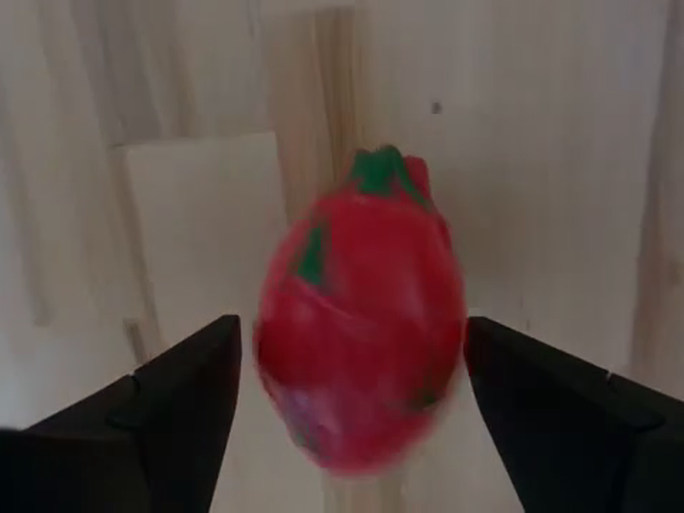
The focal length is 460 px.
Distance to the spot at column 663, row 359 exceeds distance to the spot at column 46, row 128 by how much?
(A) 4.6 cm
(B) 0.5 cm
(C) 2.1 cm
(D) 1.0 cm
-> C
So how far is the spot at column 208, row 245 from the spot at column 111, row 42?
(A) 3.9 cm
(B) 5.6 cm
(C) 8.2 cm
-> B
what depth is the spot at column 111, row 42 at
(A) 5.2 cm
(B) 11.0 cm
(C) 23.5 cm
(D) 2.4 cm
-> B
What is the distance between the camera and the spot at column 384, row 53?
(A) 11.2 cm
(B) 21.3 cm
(C) 40.6 cm
(D) 77.4 cm
-> A
how far away is the spot at column 208, row 245 from the camera in this shot
(A) 26.4 cm
(B) 55.0 cm
(C) 12.7 cm
-> C
Distance of the spot at column 304, row 59 from the lens?
(A) 11.2 cm
(B) 23.1 cm
(C) 5.4 cm
-> A
Depth estimate for the spot at column 46, row 99, please.
(A) 1.5 cm
(B) 5.9 cm
(C) 11.4 cm
(D) 3.0 cm
-> C
Estimate how far the spot at column 663, row 359 lies from the spot at column 384, row 53 in the physical scene.
(A) 8.0 cm
(B) 11.7 cm
-> B
